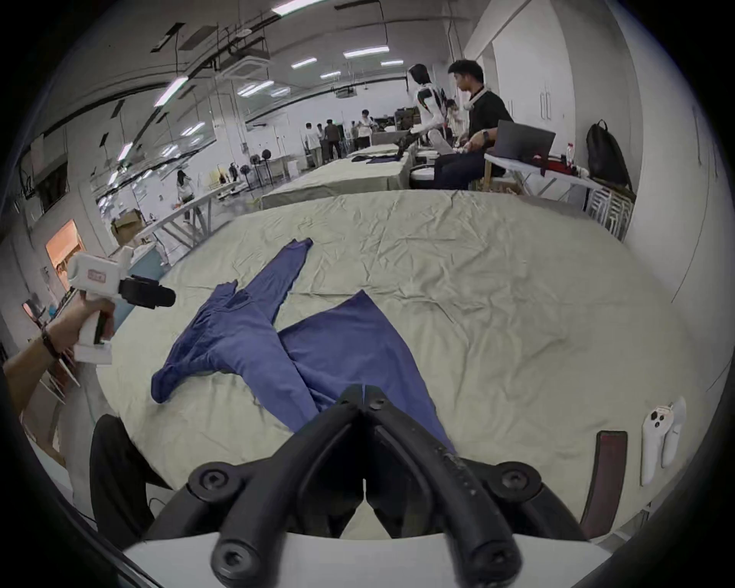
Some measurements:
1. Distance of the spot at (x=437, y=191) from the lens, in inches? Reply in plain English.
The spot at (x=437, y=191) sits 34.0 inches from the camera.
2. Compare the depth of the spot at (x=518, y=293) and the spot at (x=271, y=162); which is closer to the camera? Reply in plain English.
When the spot at (x=518, y=293) and the spot at (x=271, y=162) are compared by distance to the camera, the closer is the spot at (x=518, y=293).
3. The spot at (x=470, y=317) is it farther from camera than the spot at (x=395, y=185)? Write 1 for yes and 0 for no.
0
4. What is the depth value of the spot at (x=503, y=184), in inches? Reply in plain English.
The spot at (x=503, y=184) is at a depth of 46.4 inches.
